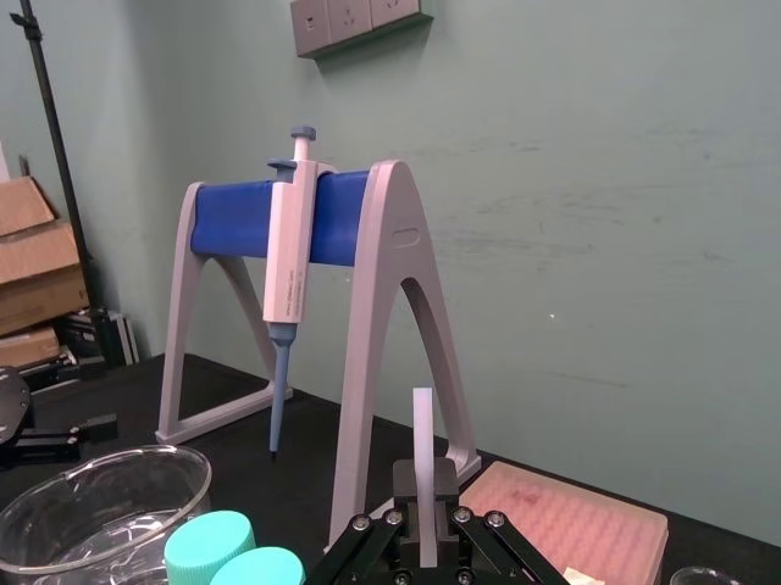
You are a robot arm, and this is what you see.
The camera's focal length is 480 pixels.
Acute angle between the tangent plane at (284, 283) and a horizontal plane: 83°
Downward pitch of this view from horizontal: 12°
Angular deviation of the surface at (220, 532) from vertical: 87°
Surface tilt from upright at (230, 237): 14°
